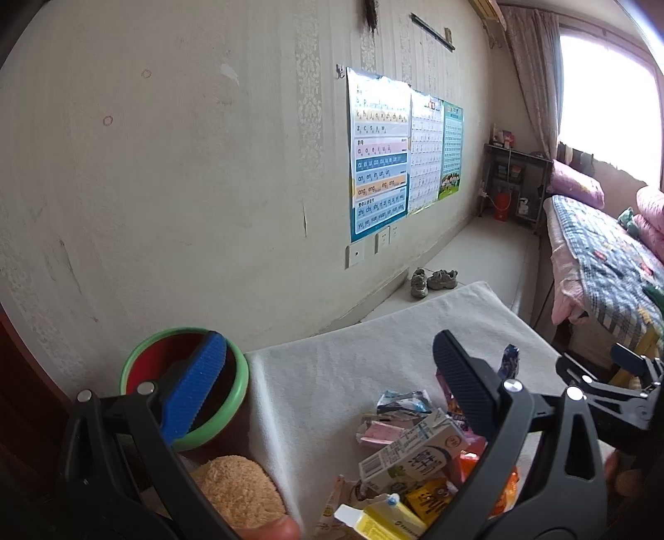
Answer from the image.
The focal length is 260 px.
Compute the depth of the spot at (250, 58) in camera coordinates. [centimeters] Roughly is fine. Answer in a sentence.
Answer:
In this image, the depth of the spot at (250, 58) is roughly 41 centimeters.
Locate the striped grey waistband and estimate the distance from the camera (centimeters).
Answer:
I don't see the striped grey waistband anywhere in the frame.
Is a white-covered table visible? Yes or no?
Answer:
Yes
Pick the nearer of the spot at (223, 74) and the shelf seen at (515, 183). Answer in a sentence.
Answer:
Between the spot at (223, 74) and the shelf seen at (515, 183), the lens is nearest to the spot at (223, 74).
